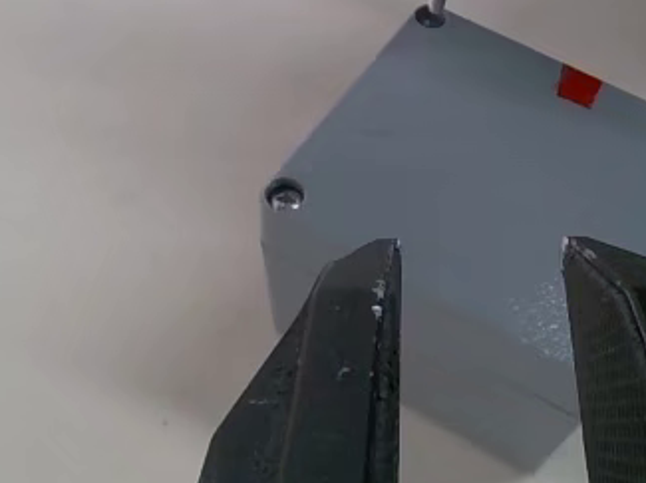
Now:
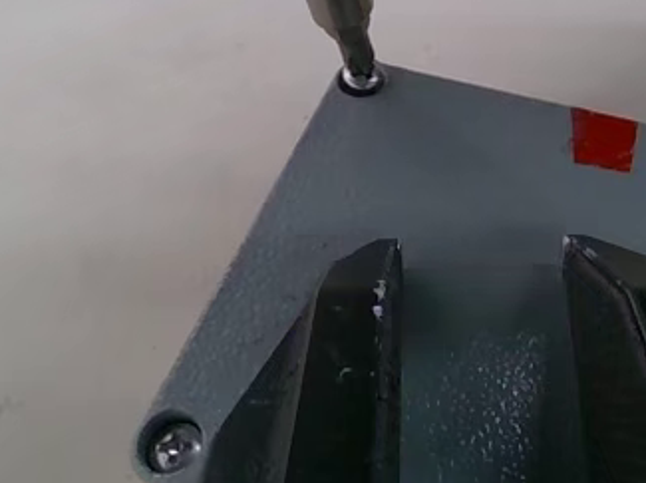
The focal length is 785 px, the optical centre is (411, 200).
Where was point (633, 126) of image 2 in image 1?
[599, 83]
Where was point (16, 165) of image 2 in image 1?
[149, 36]
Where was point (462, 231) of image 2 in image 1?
[478, 113]
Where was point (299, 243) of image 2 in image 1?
[376, 99]
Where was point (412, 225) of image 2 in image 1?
[448, 104]
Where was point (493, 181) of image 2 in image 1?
[504, 90]
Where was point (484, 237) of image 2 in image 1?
[491, 119]
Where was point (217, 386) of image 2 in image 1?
[315, 165]
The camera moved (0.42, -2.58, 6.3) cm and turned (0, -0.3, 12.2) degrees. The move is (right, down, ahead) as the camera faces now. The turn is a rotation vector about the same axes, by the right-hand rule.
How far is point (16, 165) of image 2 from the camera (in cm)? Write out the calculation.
Match in image 1: (149, 36)
Lens distortion: small
With the camera's turn undone = (149, 36) rotated by (0, 0.3, -12.2) degrees = (125, 95)
Disparity in x = 125 - 16 = 109 px
Pixels from centre = 125 - 411 = -286 px
Depth = (focal length × move right - pixels from centre × move ahead) / disparity = (785 × 0.42 - (-286) × 6.3) / 109 = (329.7 - (-1801.8)) / 109 = 2131.5 / 109 = 19.6 cm
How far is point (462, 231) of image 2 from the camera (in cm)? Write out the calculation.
Match in image 1: (478, 113)
Lens distortion: small
With the camera's turn undone = (478, 113) rotated by (0, 0.3, -12.2) degrees = (462, 100)
Disparity in y = 100 - 231 = -131 px
Pixels from centre = 100 - 200 = -100 px
Depth = (focal length × move down - pixels from centre × move ahead) / disparity = (785 × (-2.58) - (-100) × 6.3) / (-131) = (-2025.3 - (-630)) / (-131) = -1395.3 / (-131) = 10.7 cm
